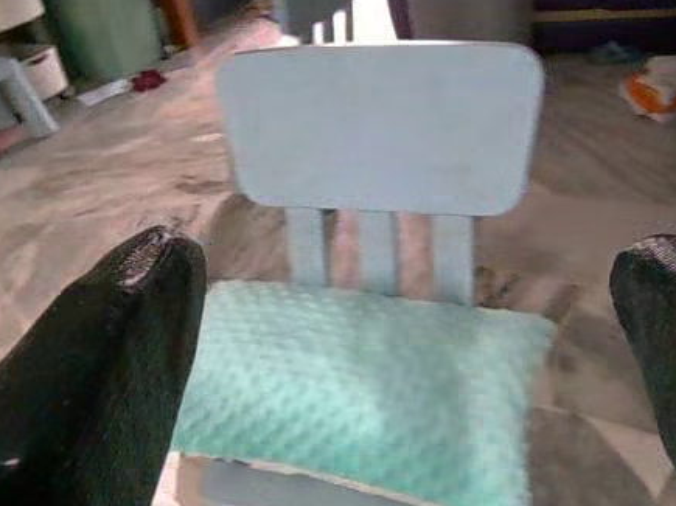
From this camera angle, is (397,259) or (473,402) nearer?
(473,402)

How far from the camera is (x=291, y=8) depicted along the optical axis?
1.233m

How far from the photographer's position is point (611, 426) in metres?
0.965

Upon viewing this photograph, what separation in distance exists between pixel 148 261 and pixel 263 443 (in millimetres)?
585

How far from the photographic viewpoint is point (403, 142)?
67.5 cm

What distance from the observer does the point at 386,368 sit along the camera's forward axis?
0.645 metres

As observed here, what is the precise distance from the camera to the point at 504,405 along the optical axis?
23.72 inches

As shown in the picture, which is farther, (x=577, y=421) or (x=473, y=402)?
(x=577, y=421)

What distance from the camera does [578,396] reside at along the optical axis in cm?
100.9

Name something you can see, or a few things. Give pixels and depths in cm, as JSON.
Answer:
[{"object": "pillow", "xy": [359, 393], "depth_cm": 63.1}]

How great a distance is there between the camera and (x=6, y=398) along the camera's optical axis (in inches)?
2.48

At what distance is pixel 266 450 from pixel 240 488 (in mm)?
65

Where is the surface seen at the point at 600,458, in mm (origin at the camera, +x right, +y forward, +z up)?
(384, 931, -299)

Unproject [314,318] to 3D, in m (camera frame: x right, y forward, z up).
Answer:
(-0.024, 0.713, -0.072)

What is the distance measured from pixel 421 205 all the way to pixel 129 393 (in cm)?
64.1

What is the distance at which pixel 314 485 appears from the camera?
65.0 centimetres

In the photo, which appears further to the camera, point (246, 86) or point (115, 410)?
point (246, 86)

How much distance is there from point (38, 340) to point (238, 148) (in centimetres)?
69.2
